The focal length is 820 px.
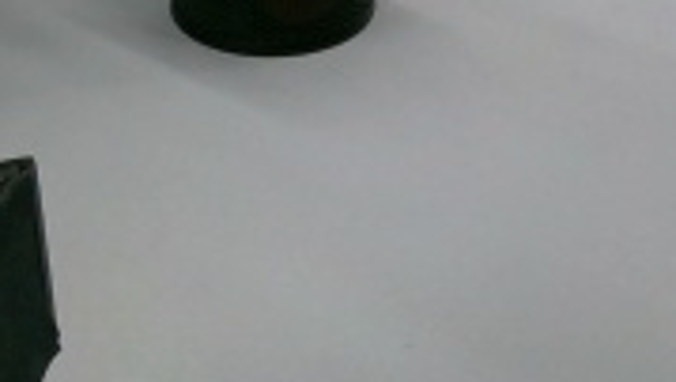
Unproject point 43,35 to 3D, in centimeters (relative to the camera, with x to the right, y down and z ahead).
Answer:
(-11.5, -6.1, 31.9)

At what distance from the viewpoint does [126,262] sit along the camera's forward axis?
22.9cm

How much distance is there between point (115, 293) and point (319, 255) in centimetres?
5.6

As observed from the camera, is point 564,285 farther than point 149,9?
No

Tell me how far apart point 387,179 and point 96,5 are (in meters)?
0.158

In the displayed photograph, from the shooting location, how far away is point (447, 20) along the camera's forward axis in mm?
334

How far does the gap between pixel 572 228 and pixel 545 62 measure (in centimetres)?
9.3

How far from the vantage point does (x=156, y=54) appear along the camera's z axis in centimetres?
31.0

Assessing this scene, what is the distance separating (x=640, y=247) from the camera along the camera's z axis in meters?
0.235

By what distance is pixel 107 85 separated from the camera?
294mm

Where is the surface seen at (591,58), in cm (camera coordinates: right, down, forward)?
(9.8, -5.1, 31.3)

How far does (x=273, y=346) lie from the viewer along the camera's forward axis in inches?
8.19

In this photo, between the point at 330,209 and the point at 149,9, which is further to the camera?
the point at 149,9

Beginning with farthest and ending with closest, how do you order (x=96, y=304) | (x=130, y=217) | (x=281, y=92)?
(x=281, y=92)
(x=130, y=217)
(x=96, y=304)

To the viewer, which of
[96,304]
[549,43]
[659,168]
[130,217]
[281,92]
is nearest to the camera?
[96,304]

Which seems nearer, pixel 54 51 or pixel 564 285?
pixel 564 285

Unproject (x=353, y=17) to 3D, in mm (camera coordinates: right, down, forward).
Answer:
(6, -68, 317)

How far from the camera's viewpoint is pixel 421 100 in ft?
0.949

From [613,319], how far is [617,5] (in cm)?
17.9

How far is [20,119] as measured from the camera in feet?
0.911

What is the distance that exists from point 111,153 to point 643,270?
0.165 metres

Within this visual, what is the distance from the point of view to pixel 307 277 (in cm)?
22.6

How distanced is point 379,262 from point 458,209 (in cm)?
3.3
